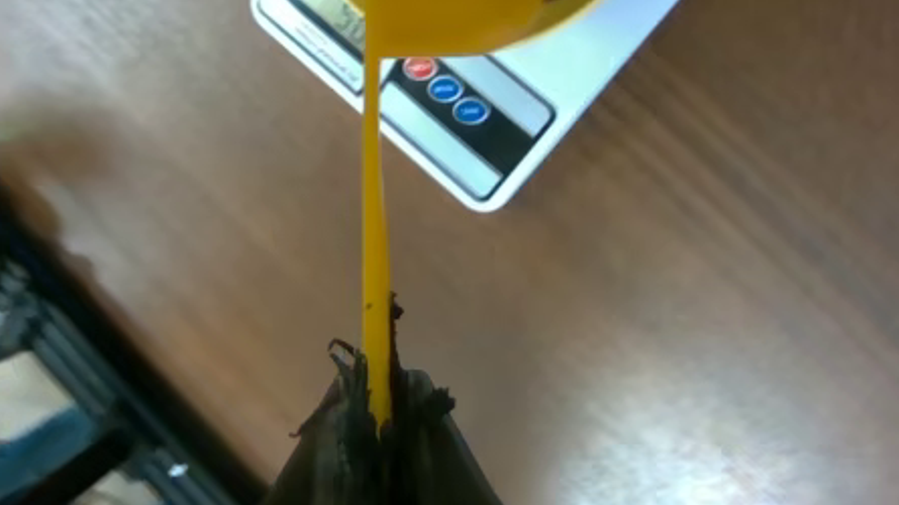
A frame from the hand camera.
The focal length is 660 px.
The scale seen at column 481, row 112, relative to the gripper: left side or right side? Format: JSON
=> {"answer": "right"}
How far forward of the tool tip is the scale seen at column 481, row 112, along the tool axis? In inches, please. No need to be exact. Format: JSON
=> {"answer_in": 7}
